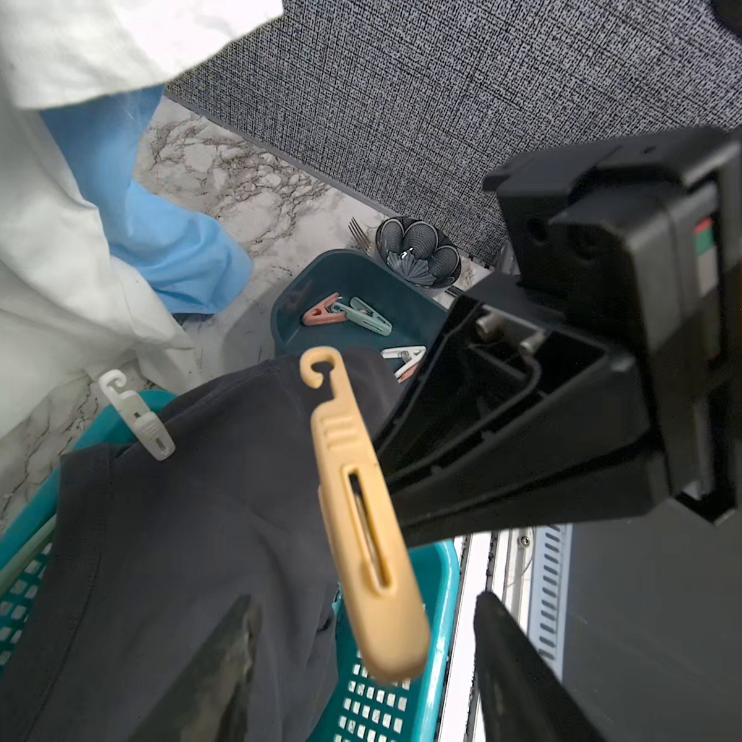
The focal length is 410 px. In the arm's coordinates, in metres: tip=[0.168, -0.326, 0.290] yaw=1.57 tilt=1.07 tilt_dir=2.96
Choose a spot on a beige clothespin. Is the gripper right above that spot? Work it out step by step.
Beige clothespin: at (358, 514)
Going straight down, the gripper lands at: (358, 612)
Gap right in the image ≈ -0.006 m
Gap up in the image ≈ 0.015 m
Image right, in the arm's axes = (cos(yaw), sin(yaw)) = (cos(1.57), sin(1.57)) = (0.001, 1.000)
Image up, in the arm's axes = (-sin(yaw), cos(yaw)) = (-1.000, 0.001)
Move = gap right · image right + gap up · image up = -0.006 · (0.001, 1.000) + 0.015 · (-1.000, 0.001) = (-0.015, -0.006) m
Target = tip + move = (0.168, -0.326) + (-0.015, -0.006) = (0.153, -0.332) m
Length of the move = √((-0.015)² + (-0.006)²) = 0.016 m
Lined up (within 0.02 m)? 0.016 < 0.02, so yes
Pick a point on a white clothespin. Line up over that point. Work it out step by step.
White clothespin: at (136, 415)
Going straight down, the gripper lands at: (358, 612)
Gap right in the image ≈ -0.089 m
Gap up in the image ≈ 0.105 m
Image right, in the arm's axes = (cos(yaw), sin(yaw)) = (cos(1.57), sin(1.57)) = (0.001, 1.000)
Image up, in the arm's axes = (-sin(yaw), cos(yaw)) = (-1.000, 0.001)
Move = gap right · image right + gap up · image up = -0.089 · (0.001, 1.000) + 0.105 · (-1.000, 0.001) = (-0.105, -0.089) m
Target = tip + move = (0.168, -0.326) + (-0.105, -0.089) = (0.063, -0.415) m
Length of the move = √((-0.105)² + (-0.089)²) = 0.138 m
Lined up before moving (within 0.02 m)? 0.138 ≥ 0.02, so no
